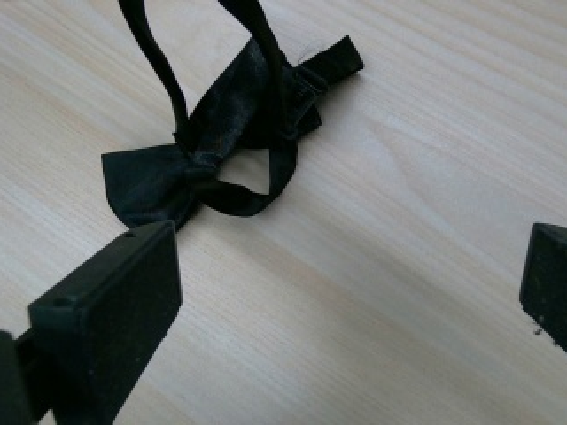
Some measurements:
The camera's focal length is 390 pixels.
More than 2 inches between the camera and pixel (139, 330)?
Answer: yes
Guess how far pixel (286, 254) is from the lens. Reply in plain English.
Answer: Relative to the camera, pixel (286, 254) sits at a depth of 169 millimetres.
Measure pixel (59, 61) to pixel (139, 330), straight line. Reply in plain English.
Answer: Straight-line distance, pixel (59, 61) to pixel (139, 330): 180 millimetres.
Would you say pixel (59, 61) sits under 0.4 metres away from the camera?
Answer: yes
